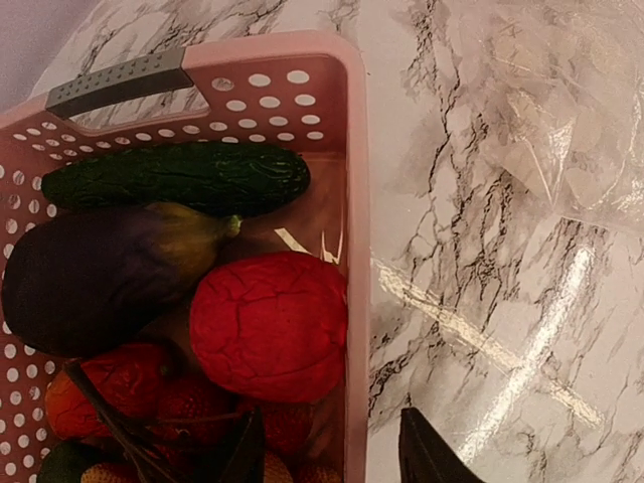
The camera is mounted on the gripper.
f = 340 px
Prompt: Which is farther from the gripper's fingertips, the pink basket at (354, 201) or the dark eggplant? Return JSON.
Response: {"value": "dark eggplant"}

Prompt: With the pink basket at (354, 201) as the goal, is the required motion of the green cucumber to the left or to the right in the image? Return JSON.
Response: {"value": "right"}

Prompt: With respect to the camera, is the green cucumber moved farther or closer when it's brought to the pink basket at (354, 201)? Return JSON.
Response: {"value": "closer"}

Prompt: Measured from the green cucumber, is the dark eggplant up or down in the camera frame? Return JSON.
Response: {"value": "down"}

